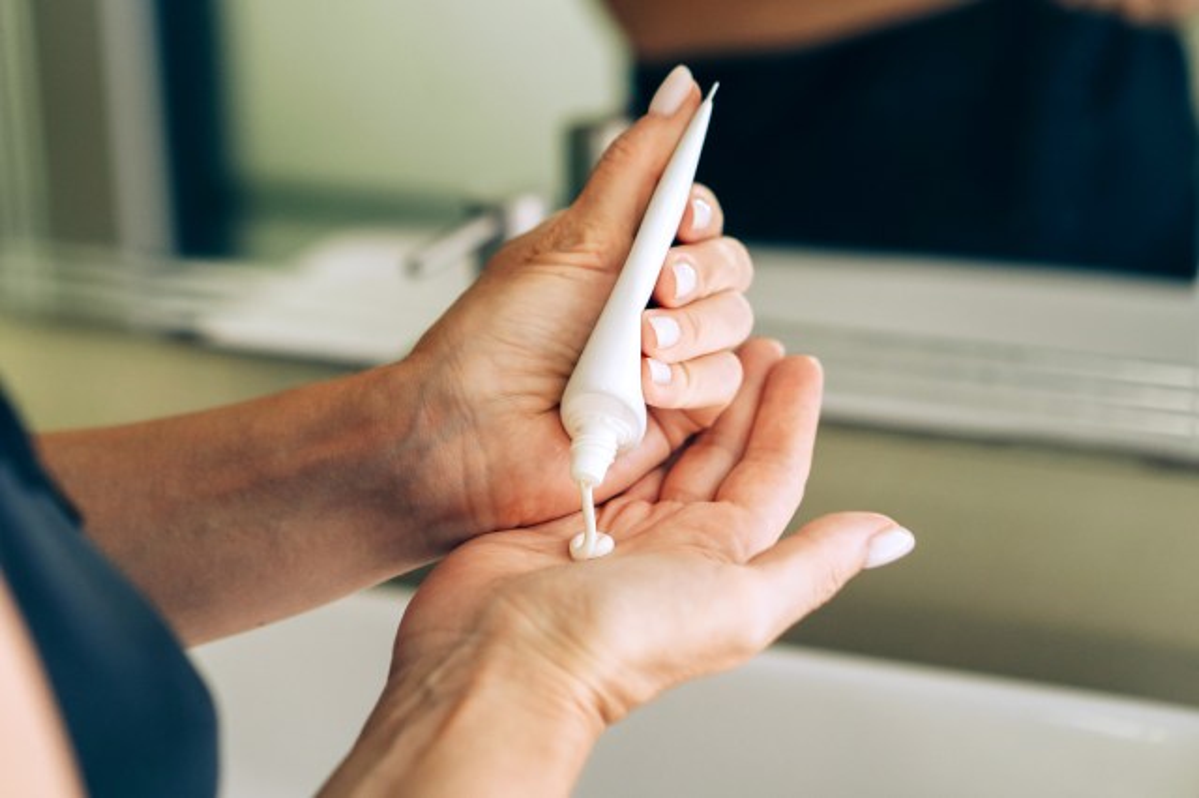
The white cream tube — depth, in cm? Return JSON.
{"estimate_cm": 62.4}
The white cream tube, length end to end, in cm? Return JSON.
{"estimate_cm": 13.5}
